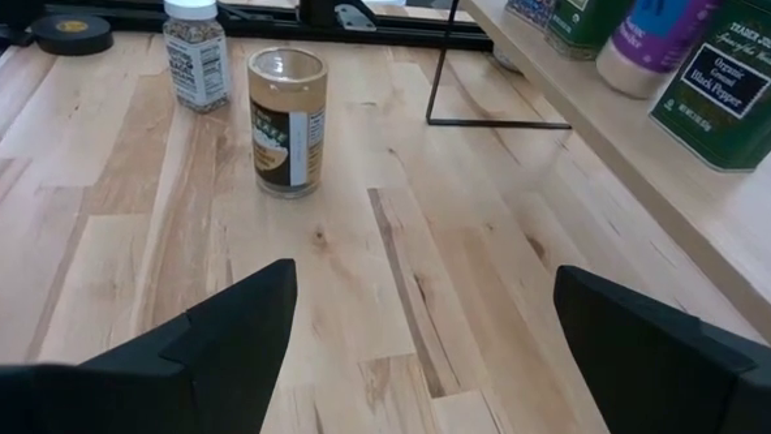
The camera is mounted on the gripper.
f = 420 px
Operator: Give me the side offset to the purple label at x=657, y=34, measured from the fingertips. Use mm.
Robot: 146 mm to the right
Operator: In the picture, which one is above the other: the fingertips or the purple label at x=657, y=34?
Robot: the purple label at x=657, y=34
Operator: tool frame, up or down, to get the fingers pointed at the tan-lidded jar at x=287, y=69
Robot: up
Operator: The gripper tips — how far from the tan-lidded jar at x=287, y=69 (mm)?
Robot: approx. 262 mm
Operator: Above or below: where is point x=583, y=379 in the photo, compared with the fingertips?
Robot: below
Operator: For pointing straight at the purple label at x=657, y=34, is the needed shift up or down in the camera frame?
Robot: up
